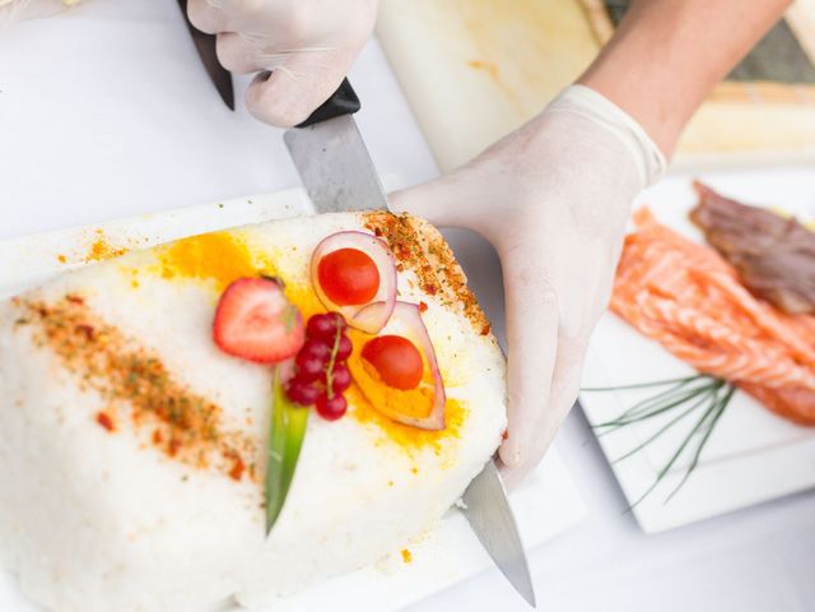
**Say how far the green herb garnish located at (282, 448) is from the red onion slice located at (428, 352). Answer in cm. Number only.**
7.3

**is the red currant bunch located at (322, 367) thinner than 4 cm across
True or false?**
true

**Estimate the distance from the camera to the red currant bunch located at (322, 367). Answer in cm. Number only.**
40.2

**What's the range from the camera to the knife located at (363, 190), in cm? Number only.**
50.1

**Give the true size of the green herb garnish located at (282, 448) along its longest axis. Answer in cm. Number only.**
5.8

